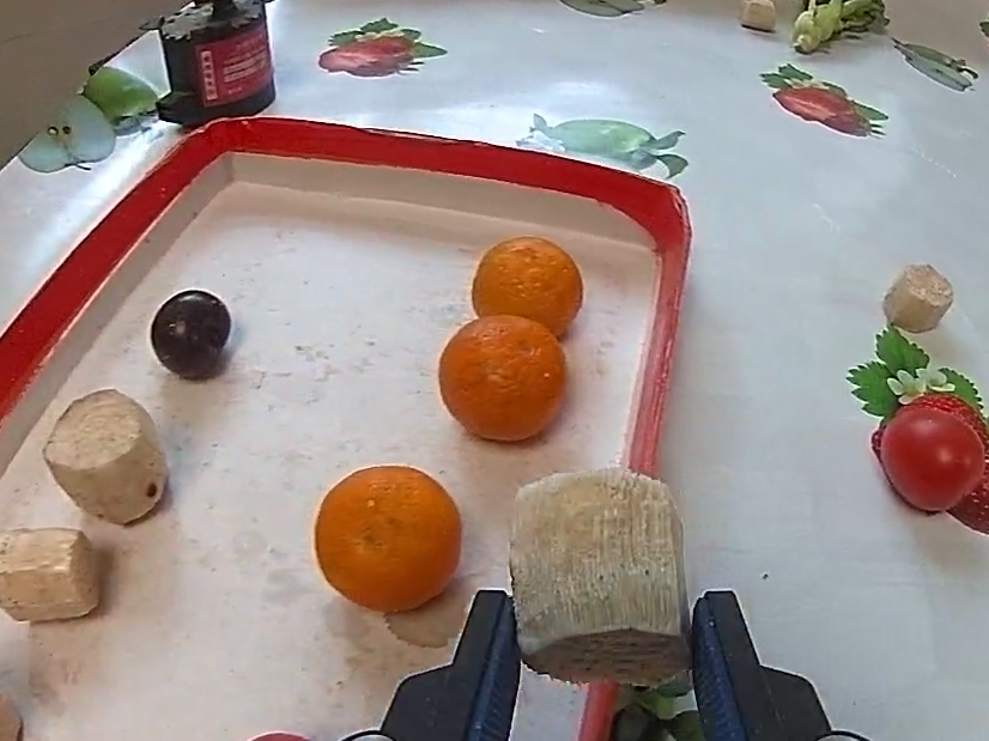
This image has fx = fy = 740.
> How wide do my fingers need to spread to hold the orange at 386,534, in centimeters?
3.5 cm
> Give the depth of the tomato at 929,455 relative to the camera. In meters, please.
0.207 m
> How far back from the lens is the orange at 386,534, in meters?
0.160 m
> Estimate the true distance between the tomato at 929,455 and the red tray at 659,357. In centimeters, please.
8.7 cm
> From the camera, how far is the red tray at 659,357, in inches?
8.4 in
